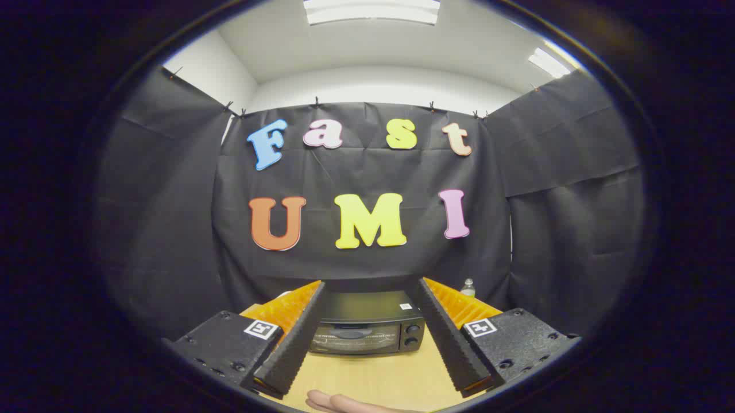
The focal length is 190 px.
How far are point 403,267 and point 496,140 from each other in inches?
46.73

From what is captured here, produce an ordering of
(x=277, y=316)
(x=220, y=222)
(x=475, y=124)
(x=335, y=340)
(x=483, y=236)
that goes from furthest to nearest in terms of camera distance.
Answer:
(x=475, y=124)
(x=483, y=236)
(x=220, y=222)
(x=335, y=340)
(x=277, y=316)

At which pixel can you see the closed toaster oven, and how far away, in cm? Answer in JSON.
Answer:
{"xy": [368, 324], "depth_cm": 37.8}

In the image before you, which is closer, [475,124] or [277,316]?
[277,316]

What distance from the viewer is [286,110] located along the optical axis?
1035 mm

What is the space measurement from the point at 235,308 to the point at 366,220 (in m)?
0.963

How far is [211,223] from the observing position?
757 mm

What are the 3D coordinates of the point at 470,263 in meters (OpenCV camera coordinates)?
(0.536, 0.307, 0.899)

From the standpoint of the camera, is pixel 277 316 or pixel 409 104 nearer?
pixel 277 316

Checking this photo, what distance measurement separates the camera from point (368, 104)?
1.108m

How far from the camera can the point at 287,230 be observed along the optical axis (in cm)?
84.4

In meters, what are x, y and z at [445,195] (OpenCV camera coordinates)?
(0.391, -0.112, 0.956)

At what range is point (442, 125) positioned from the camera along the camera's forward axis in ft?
3.678

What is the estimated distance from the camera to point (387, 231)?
0.900 m

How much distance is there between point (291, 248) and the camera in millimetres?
825

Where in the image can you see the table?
(373, 379)

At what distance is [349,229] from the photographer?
2.906 feet

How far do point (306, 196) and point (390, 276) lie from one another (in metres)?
0.607

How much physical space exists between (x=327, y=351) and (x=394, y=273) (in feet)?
1.760
